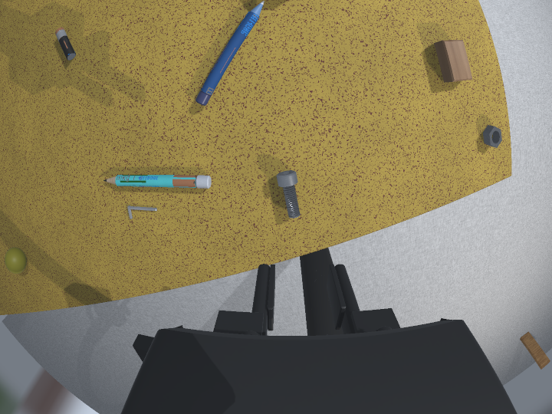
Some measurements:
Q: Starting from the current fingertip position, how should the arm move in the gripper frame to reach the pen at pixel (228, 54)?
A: Left: 4.9 cm, up: 11.6 cm, forward: 9.2 cm
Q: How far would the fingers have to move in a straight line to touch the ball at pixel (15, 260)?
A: Approx. 42.7 cm
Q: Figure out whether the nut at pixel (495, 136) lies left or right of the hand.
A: Right
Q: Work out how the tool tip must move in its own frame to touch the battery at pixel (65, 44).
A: Left: 21.8 cm, up: 16.5 cm, forward: 9.2 cm
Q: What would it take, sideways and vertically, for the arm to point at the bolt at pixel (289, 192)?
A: Left: 0.4 cm, up: 1.0 cm
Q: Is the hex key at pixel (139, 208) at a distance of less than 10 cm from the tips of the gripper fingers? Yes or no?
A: No
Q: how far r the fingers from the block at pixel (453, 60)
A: Approx. 20.3 cm
